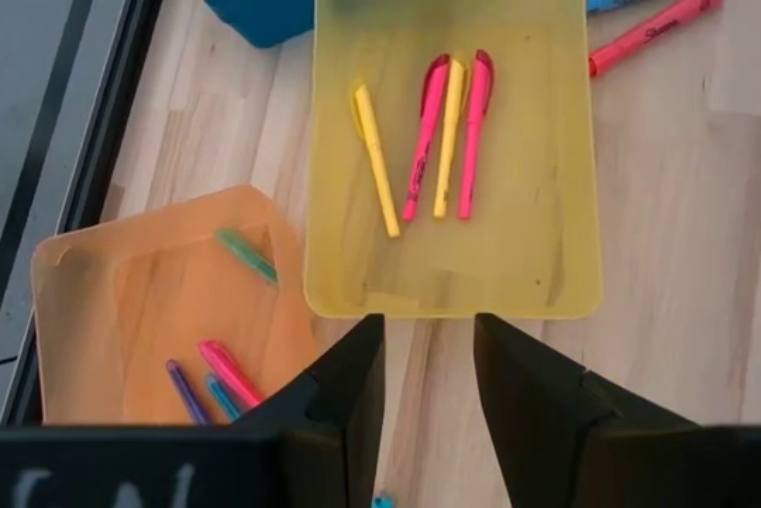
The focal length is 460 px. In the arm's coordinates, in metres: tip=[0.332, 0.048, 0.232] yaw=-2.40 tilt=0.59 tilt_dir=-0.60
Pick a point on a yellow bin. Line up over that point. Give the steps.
Yellow bin: pixel (508, 263)
Where the gripper would land: (456, 354)
Gap right in the picture ≈ 0.042 m
Gap up in the picture ≈ 0.068 m
Picture right, in the arm's axes = (cos(yaw), sin(yaw)) = (cos(-2.40), sin(-2.40)) = (-0.737, -0.675)
Picture up, in the arm's axes = (-sin(yaw), cos(yaw)) = (0.675, -0.737)
Move = gap right × picture right + gap up × picture up = 0.042 × (-0.737, -0.675) + 0.068 × (0.675, -0.737) = (0.015, -0.078) m
Goal = tip + move = (0.332, 0.048) + (0.015, -0.078) = (0.347, -0.030) m
Length of the move = √(0.015² + (-0.078)²) = 0.079 m
Lined up before the move (within 0.02 m)? 0.079 ≥ 0.02, so no
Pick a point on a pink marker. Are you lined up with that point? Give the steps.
Pink marker: pixel (438, 69)
Where the gripper would land: (456, 354)
Gap right in the picture ≈ -0.005 m
Gap up in the picture ≈ 0.221 m
Picture right, in the arm's axes = (cos(yaw), sin(yaw)) = (cos(-2.40), sin(-2.40)) = (-0.737, -0.675)
Picture up, in the arm's axes = (-sin(yaw), cos(yaw)) = (0.675, -0.737)
Move = gap right × picture right + gap up × picture up = -0.005 × (-0.737, -0.675) + 0.221 × (0.675, -0.737) = (0.153, -0.160) m
Goal = tip + move = (0.332, 0.048) + (0.153, -0.160) = (0.485, -0.112) m
Length of the move = √(0.153² + (-0.160)²) = 0.221 m
Lined up (within 0.02 m)? 0.221 ≥ 0.02, so no
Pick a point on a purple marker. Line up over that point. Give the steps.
Purple marker: pixel (198, 414)
Where the gripper would land: (456, 354)
Gap right in the picture ≈ -0.202 m
Gap up in the picture ≈ -0.046 m
Picture right, in the arm's axes = (cos(yaw), sin(yaw)) = (cos(-2.40), sin(-2.40)) = (-0.737, -0.675)
Picture up, in the arm's axes = (-sin(yaw), cos(yaw)) = (0.675, -0.737)
Move = gap right × picture right + gap up × picture up = -0.202 × (-0.737, -0.675) + (-0.046) × (0.675, -0.737) = (0.118, 0.170) m
Goal = tip + move = (0.332, 0.048) + (0.118, 0.170) = (0.450, 0.218) m
Length of the move = √(0.118² + 0.170²) = 0.207 m
Lined up before the move (within 0.02 m)? 0.207 ≥ 0.02, so no
